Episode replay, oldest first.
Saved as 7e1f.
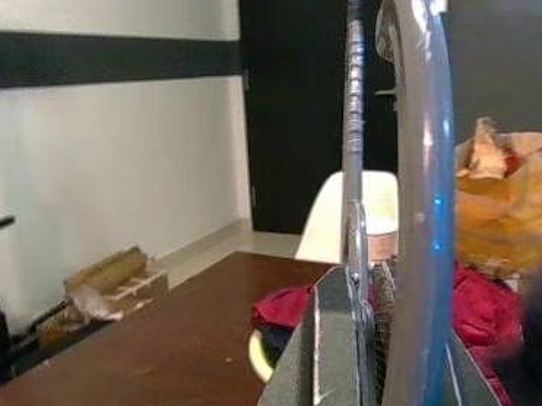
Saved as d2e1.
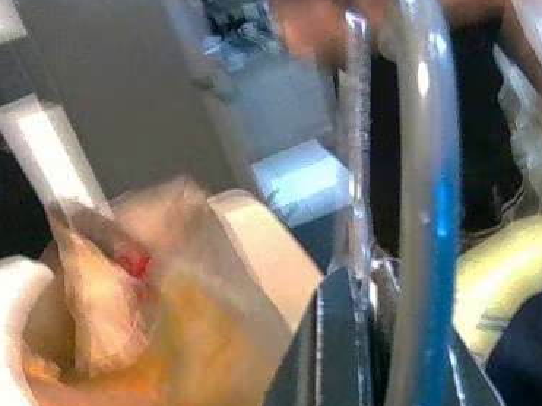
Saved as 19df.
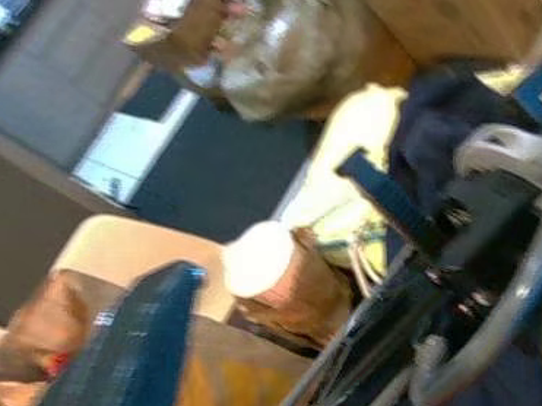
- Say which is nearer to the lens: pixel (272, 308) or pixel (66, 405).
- Pixel (66, 405)
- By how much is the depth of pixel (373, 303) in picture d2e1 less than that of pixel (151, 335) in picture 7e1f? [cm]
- 74.9 cm
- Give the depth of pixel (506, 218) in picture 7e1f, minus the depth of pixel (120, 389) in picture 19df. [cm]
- 67.5 cm
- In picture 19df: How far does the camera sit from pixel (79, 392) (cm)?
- 7.8 cm
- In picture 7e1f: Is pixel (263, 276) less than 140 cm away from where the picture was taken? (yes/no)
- Yes
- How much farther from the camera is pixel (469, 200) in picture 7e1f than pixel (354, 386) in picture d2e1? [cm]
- 69.6 cm
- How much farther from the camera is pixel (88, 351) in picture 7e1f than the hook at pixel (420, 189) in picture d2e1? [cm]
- 75.9 cm
